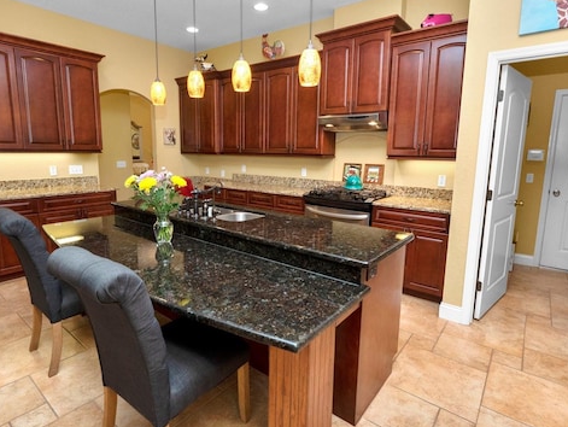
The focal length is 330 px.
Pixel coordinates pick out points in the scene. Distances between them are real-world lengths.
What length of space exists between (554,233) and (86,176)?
20.0 feet

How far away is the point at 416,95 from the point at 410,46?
472 mm

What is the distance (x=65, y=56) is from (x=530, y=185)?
591 centimetres

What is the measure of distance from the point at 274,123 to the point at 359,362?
337 cm

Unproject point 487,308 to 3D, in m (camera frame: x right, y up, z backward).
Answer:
(1.84, -0.85, -3.11)

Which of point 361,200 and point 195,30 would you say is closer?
point 361,200

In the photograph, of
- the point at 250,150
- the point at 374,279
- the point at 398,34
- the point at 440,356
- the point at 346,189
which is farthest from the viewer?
the point at 250,150

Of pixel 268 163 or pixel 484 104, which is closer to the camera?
pixel 484 104

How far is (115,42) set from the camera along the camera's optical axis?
4500mm

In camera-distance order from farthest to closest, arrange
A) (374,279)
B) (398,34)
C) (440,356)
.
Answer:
(398,34) → (440,356) → (374,279)

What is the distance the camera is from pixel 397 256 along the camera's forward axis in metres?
1.98

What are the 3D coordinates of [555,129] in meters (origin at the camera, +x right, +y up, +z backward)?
(3.26, 1.02, -4.08)

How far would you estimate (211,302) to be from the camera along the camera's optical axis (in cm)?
135

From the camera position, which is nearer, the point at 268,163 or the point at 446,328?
the point at 446,328

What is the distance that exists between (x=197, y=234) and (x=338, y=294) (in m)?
1.17

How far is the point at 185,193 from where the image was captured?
2.38m

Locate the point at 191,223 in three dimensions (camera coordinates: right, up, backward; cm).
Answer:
(-64, -7, -226)

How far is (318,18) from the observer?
414 cm

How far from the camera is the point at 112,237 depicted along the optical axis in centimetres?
229

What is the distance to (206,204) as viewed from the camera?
2.49 meters

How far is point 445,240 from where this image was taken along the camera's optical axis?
3015 millimetres

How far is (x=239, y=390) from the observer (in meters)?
1.76

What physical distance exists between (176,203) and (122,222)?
3.28 feet
